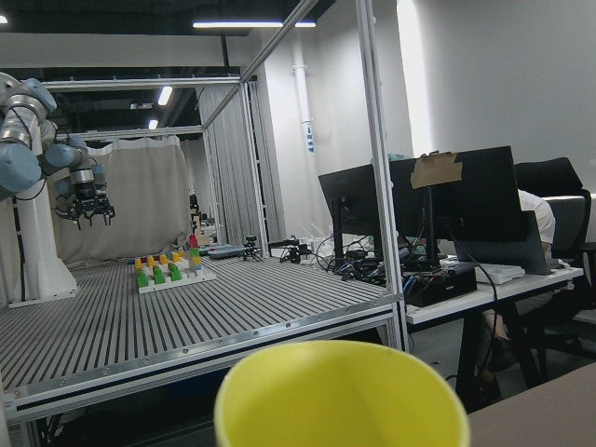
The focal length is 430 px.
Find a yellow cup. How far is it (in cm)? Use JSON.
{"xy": [326, 393], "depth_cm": 15.7}
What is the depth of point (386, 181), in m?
1.078
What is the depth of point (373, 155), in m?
1.080
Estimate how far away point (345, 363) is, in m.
0.157
